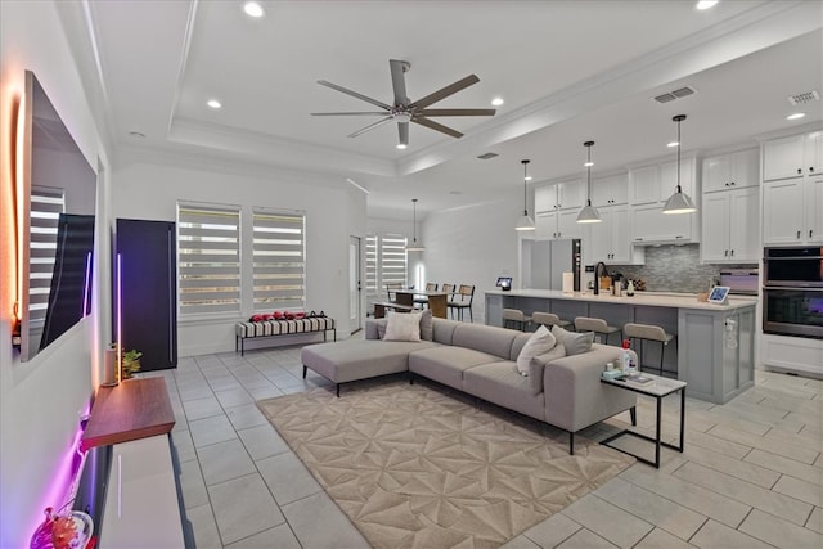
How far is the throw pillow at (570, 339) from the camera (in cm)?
331.9
